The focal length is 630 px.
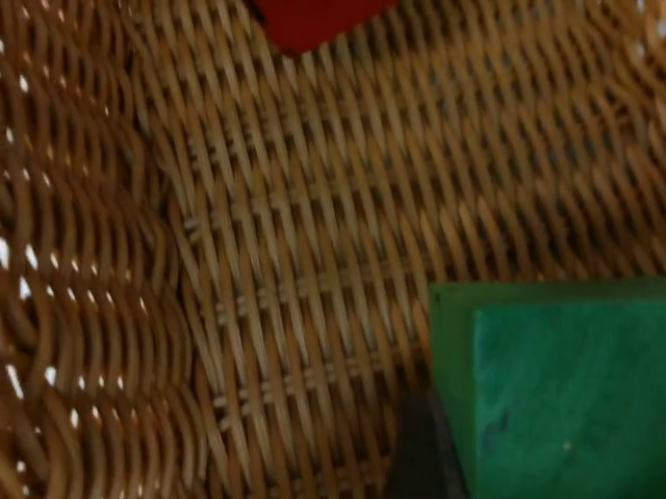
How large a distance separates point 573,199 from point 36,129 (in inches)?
5.15

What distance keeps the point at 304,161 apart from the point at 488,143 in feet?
0.167

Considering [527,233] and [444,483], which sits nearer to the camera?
[444,483]

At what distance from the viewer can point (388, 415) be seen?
15.3 centimetres

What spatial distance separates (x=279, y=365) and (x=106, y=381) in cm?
4.3

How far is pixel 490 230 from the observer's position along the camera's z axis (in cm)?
16.6

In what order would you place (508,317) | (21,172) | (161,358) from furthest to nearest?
(161,358) → (21,172) → (508,317)

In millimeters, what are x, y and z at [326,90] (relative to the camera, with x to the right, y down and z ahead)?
(-2, -50, 180)

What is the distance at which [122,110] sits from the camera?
0.572ft

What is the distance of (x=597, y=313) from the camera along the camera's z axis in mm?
78

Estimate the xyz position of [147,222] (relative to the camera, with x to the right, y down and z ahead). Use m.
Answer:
(-0.047, -0.011, 0.161)

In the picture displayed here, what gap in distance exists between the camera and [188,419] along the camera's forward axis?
0.149m

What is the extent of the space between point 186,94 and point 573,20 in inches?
4.49

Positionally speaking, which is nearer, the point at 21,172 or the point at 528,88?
the point at 21,172

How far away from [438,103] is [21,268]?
117 millimetres

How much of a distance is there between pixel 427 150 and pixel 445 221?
2.2cm

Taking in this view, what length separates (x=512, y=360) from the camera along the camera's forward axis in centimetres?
7.9

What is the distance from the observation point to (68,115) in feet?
0.490

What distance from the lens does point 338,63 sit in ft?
0.602

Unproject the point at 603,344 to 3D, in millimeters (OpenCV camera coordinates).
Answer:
(33, 9, 78)

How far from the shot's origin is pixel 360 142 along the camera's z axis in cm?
17.5

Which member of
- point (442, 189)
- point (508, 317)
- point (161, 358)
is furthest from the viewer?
point (442, 189)
